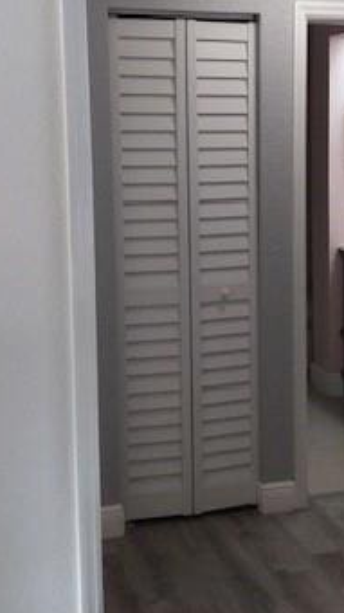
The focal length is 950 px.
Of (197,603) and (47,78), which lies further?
(197,603)

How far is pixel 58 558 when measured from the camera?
8.32 ft

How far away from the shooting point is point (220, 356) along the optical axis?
3.79 m

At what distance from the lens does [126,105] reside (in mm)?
3515

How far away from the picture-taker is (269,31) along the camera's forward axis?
3547 millimetres

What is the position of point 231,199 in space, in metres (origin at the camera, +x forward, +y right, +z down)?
(3.69, 0.23, -0.42)

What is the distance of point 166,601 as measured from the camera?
3.30 meters

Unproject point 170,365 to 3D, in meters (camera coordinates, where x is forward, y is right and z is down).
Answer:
(3.75, -0.01, 0.23)

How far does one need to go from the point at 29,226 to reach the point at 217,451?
5.83ft

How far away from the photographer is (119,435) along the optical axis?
3.73 metres

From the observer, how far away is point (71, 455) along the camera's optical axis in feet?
8.17

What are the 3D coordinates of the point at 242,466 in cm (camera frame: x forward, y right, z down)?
(391, 29, 64)

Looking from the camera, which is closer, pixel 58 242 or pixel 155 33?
pixel 58 242

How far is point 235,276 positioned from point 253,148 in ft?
1.67

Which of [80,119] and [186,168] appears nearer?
[80,119]

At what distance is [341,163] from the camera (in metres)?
5.25

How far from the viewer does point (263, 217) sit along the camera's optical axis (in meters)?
3.71

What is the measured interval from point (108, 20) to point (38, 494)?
1.81 metres

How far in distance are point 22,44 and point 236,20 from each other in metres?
1.51

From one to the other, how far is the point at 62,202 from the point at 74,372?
1.42 ft

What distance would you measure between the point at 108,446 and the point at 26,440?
4.24 feet
